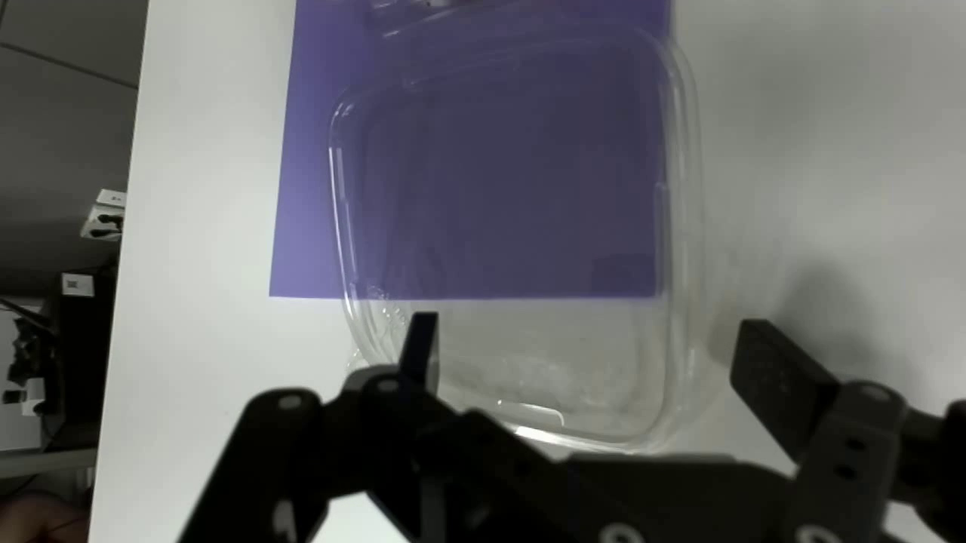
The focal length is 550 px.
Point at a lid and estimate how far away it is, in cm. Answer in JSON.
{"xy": [518, 187], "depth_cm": 23.5}
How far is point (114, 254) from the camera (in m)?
2.312
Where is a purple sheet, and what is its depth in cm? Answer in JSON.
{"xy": [511, 266], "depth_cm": 23.4}
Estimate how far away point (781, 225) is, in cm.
16.9
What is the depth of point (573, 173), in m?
0.217
